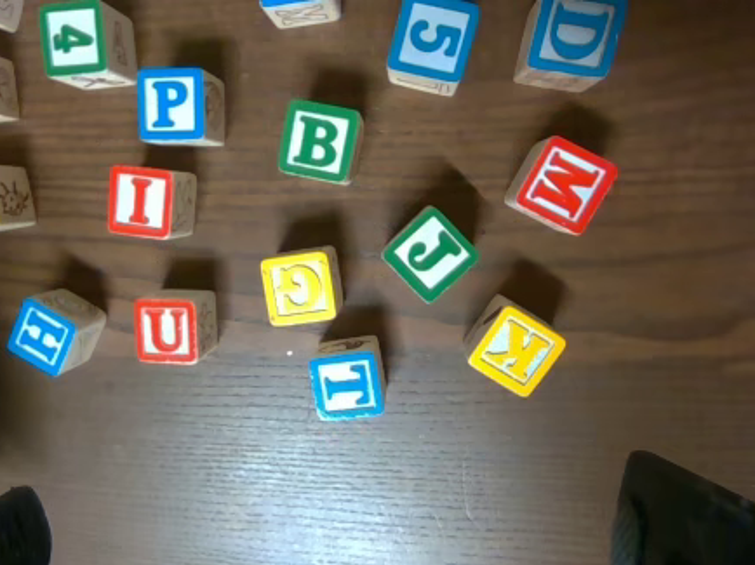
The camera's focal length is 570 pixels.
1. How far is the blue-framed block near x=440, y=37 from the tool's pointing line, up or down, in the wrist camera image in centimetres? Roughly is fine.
Up by 8 cm
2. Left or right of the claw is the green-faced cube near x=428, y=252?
Right
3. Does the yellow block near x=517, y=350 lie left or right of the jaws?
Right
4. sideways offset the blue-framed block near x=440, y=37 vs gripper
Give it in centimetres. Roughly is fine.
Right by 5 cm
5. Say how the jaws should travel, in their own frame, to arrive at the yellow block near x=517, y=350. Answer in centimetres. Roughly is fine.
Right by 9 cm / down by 4 cm / forward by 14 cm
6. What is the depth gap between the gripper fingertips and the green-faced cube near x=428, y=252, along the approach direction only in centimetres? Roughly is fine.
15 cm
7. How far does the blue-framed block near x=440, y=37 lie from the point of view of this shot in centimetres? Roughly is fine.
22 cm
